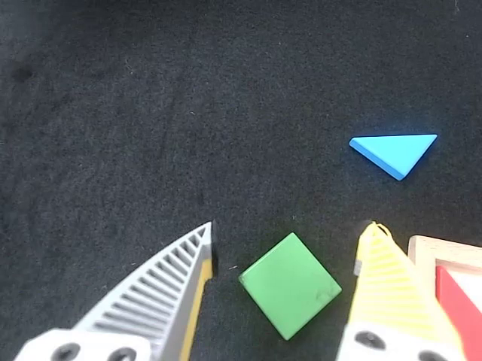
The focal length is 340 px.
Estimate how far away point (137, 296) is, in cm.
9.2
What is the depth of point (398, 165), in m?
0.18
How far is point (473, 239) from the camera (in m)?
0.18
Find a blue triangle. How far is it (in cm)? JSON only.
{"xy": [395, 150], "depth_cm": 18.7}
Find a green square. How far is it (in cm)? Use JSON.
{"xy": [290, 284], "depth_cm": 16.1}
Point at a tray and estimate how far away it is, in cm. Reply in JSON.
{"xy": [444, 256], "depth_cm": 16.6}
